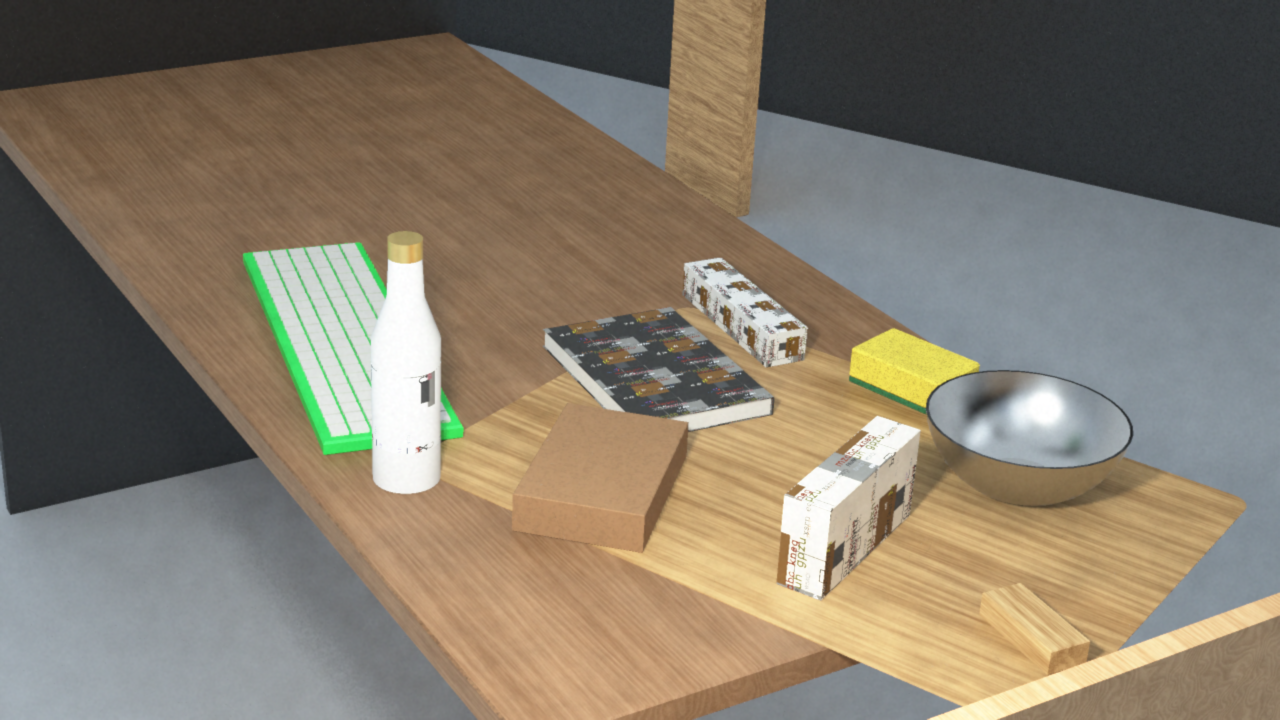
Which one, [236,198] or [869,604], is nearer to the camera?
[869,604]

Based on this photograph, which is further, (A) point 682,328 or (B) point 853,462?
(A) point 682,328

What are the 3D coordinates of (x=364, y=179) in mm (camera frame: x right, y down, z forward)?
(-332, -217, 2396)

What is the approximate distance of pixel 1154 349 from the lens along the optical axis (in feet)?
11.638

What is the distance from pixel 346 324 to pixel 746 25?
198.3 cm

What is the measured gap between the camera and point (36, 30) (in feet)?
8.533

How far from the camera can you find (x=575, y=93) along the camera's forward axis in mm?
4616

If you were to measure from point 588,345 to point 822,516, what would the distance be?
0.455m

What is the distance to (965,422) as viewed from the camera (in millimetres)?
1855

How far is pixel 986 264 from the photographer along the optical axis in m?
3.848

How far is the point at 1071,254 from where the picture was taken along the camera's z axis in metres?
3.912

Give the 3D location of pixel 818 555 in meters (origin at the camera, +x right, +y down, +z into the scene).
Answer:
(0.145, 0.158, 1.611)

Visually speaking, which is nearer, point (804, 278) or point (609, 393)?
point (609, 393)

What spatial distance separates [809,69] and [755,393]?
8.770ft

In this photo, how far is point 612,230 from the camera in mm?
2294

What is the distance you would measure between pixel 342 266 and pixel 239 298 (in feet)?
0.378

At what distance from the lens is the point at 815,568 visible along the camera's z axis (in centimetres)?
161.7

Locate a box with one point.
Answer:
(601, 477)
